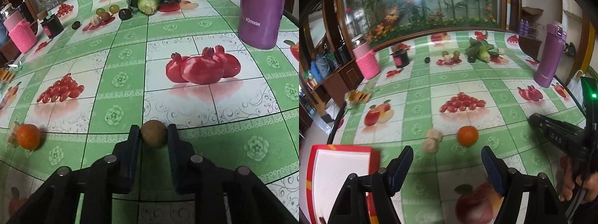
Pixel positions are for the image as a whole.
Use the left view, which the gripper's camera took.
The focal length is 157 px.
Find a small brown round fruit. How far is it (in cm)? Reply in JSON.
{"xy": [154, 133], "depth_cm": 11.2}
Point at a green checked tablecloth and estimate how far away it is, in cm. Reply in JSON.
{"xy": [118, 66], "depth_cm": 20.2}
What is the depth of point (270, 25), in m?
0.139
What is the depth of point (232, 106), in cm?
13.0
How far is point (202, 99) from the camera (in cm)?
14.2
